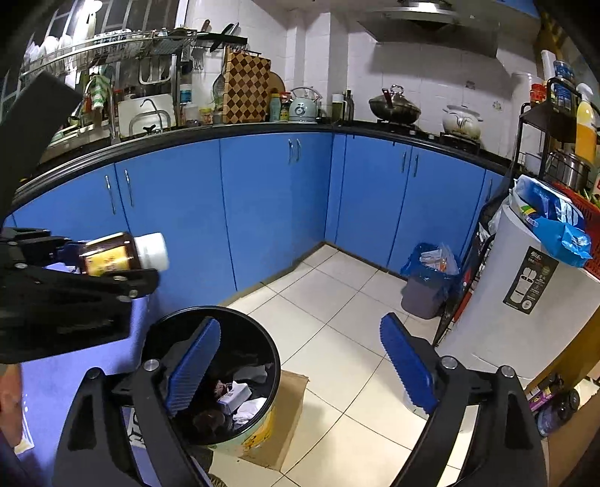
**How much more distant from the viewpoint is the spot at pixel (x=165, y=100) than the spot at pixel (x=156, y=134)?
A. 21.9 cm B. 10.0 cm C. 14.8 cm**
A

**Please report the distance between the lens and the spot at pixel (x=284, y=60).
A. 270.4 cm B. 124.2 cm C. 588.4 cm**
B

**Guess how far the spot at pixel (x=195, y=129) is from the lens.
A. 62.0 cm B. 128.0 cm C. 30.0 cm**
A

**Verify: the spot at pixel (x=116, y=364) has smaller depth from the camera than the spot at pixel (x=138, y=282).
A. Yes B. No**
B

